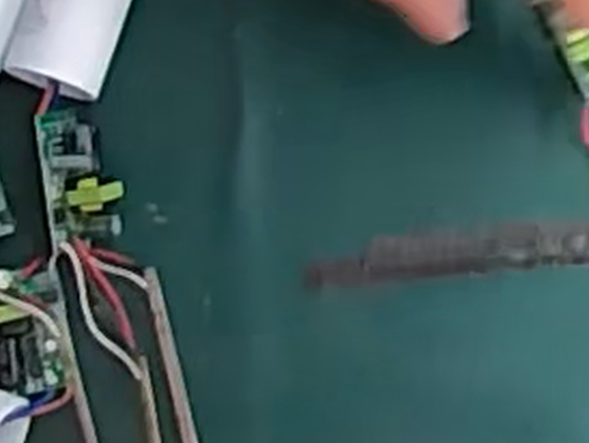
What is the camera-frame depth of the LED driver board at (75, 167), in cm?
34.4
